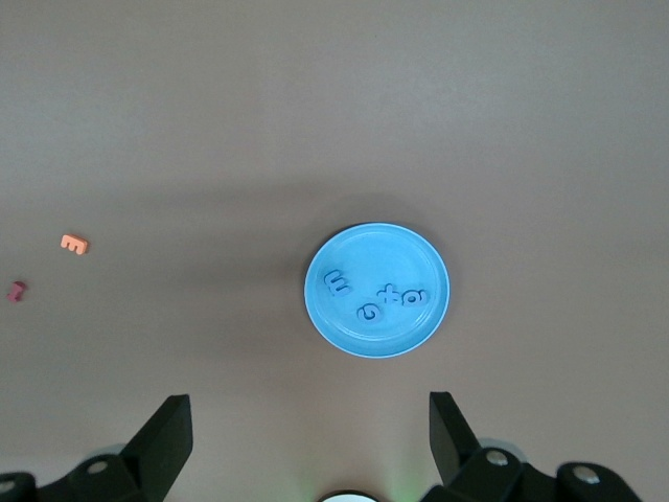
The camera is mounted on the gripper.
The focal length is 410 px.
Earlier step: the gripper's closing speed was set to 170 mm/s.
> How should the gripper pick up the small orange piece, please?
Please close the fingers gently around its sides, keeping them low to the table.
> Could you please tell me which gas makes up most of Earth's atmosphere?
Nitrogen
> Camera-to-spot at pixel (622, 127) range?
The spot at pixel (622, 127) has a depth from the camera of 496 millimetres.
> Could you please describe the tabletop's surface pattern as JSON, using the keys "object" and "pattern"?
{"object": "tabletop", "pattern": "plain"}
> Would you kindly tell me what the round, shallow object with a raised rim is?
It is a plate.
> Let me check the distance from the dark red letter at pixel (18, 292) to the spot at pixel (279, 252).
The direct distance between the dark red letter at pixel (18, 292) and the spot at pixel (279, 252) works out to 400 millimetres.
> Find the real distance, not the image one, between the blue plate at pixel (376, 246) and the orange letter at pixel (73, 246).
The Euclidean distance from the blue plate at pixel (376, 246) to the orange letter at pixel (73, 246) measures 429 millimetres.
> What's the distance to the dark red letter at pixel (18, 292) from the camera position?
The scene depth at the dark red letter at pixel (18, 292) is 596 millimetres.
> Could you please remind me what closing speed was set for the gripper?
170 mm/s
